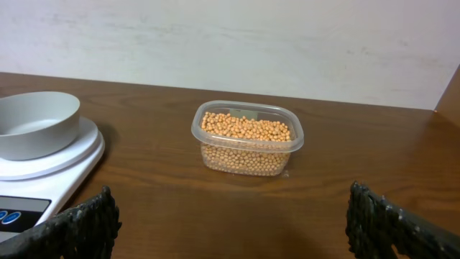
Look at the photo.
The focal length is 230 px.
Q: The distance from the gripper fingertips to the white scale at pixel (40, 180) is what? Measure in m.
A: about 0.292 meters
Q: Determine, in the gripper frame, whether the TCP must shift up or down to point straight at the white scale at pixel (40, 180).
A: down
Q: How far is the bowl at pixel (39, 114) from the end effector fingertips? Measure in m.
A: about 0.379 meters
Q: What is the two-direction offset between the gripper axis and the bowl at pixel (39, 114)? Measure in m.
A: 0.282 meters left, then 0.052 meters down
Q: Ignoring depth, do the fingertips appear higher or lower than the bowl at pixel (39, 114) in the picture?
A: lower
